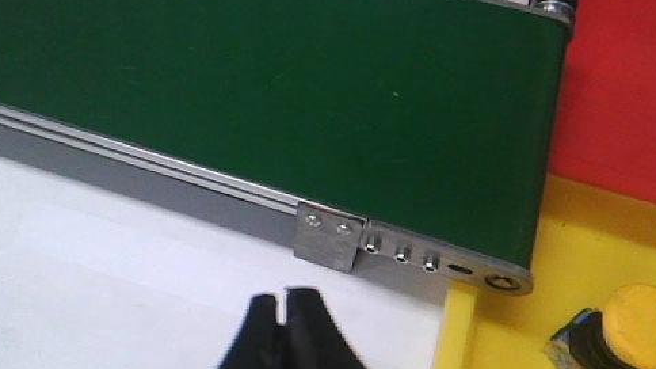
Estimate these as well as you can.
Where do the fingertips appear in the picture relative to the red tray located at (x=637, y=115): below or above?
below
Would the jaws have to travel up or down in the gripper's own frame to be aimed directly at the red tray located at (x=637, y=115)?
down
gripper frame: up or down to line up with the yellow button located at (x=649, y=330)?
down
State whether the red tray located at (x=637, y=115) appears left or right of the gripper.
right
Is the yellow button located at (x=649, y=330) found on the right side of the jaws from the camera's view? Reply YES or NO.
YES
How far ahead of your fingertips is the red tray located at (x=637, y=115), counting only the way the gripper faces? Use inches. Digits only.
12.3
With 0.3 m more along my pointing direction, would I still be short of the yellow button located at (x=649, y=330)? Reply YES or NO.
NO
